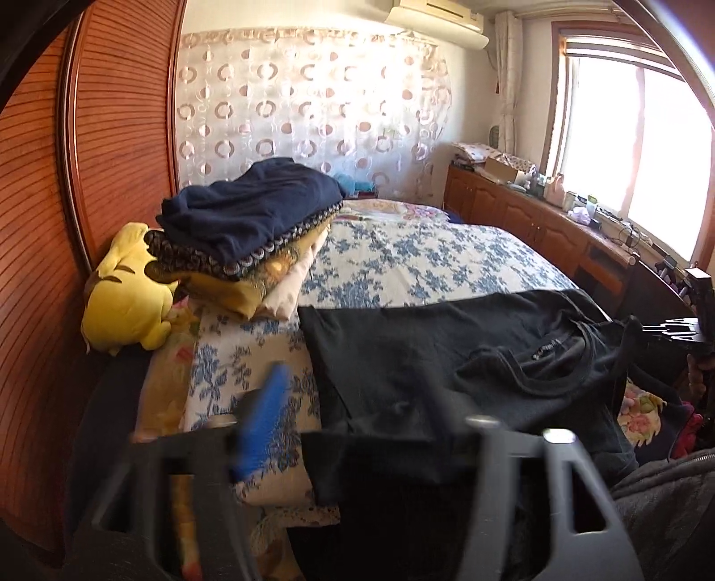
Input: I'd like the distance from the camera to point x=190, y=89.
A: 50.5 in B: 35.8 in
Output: A: 50.5 in
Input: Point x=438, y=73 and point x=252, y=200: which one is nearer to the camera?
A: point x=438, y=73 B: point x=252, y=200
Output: B: point x=252, y=200
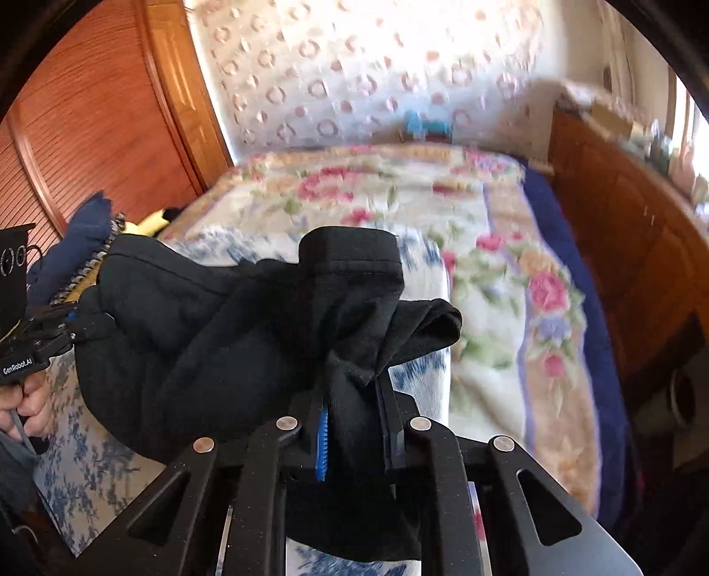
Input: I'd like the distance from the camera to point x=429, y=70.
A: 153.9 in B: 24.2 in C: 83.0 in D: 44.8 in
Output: D: 44.8 in
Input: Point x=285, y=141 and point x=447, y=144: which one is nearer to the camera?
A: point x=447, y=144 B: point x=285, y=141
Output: A: point x=447, y=144
